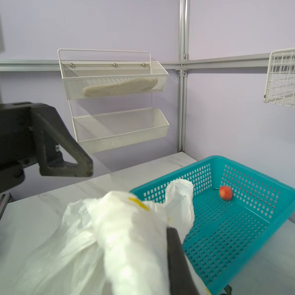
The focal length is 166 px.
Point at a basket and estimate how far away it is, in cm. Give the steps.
Position in the image: (224, 229)
Opposite edges: (192, 163), (260, 249)
Apparent span = √((260 − 192)² + (249 − 163)²) = 110 px
Physical span ≈ 27.2 cm
Depth = focal length × physical span ÷ apparent span = 166 × 27.2 ÷ 110 = 41.0 cm
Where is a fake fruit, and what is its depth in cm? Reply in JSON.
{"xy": [225, 193], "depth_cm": 50.1}
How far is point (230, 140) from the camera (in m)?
0.609
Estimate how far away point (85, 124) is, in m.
0.603
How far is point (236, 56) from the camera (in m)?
0.498
